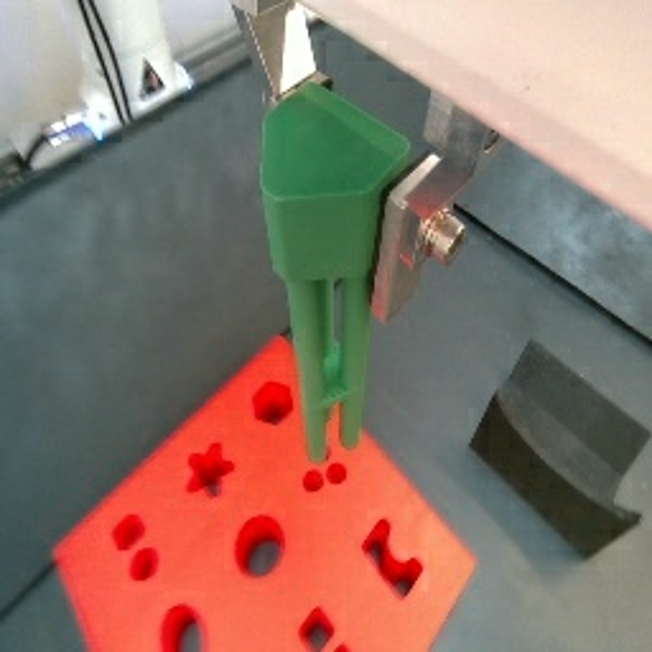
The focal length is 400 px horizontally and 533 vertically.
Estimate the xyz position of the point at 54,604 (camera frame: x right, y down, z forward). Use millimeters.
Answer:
(-222, 174, 332)

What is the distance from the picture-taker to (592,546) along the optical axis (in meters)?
0.33

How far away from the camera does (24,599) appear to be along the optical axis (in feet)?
1.10

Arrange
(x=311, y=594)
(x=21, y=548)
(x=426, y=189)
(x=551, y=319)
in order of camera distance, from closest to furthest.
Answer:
(x=426, y=189)
(x=311, y=594)
(x=21, y=548)
(x=551, y=319)

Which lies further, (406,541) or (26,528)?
(26,528)

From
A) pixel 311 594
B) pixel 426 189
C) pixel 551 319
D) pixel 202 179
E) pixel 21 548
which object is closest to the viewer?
pixel 426 189

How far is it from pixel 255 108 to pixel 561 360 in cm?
40.1

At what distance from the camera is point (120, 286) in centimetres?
36.9

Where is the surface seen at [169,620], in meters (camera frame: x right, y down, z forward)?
(-0.109, 0.160, 0.289)

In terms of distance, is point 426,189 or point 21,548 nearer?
point 426,189

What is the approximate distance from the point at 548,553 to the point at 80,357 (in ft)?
1.43

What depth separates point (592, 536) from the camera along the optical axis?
1.073ft

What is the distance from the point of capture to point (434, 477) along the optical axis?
38.2cm

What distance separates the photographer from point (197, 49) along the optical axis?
2.724 feet

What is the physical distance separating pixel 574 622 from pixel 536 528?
5.8cm

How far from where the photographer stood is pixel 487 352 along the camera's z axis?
1.481 feet

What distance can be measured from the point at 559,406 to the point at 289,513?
11.19 inches

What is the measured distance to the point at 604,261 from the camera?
1.534 feet

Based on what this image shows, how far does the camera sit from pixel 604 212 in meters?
0.46

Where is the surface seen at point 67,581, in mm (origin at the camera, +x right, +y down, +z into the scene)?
(-187, 142, 295)

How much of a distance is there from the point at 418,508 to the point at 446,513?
0.211 feet

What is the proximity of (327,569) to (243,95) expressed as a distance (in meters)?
0.36

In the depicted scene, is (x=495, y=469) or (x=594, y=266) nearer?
(x=495, y=469)
